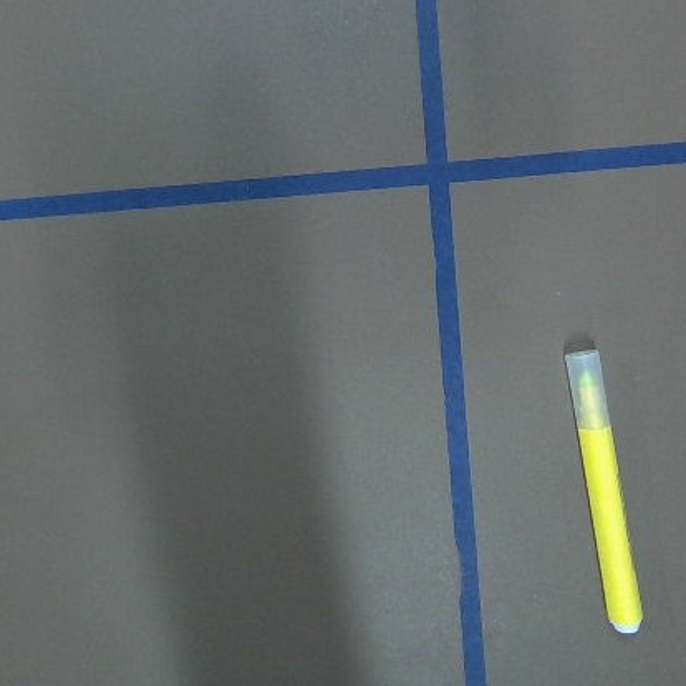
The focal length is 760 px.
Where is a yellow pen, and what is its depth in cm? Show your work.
Pixel: (584, 363)
Edges: (581, 352), (628, 633)
Size in the image = √((628 - 581)² + (633 - 352)²) = 285 px
Physical size ≈ 13.4 cm
Depth = focal length · physical size / size in the image = 760 · 13.4 / 285 = 35.7 cm
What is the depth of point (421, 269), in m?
0.370
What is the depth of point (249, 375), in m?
0.376
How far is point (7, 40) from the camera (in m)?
0.377
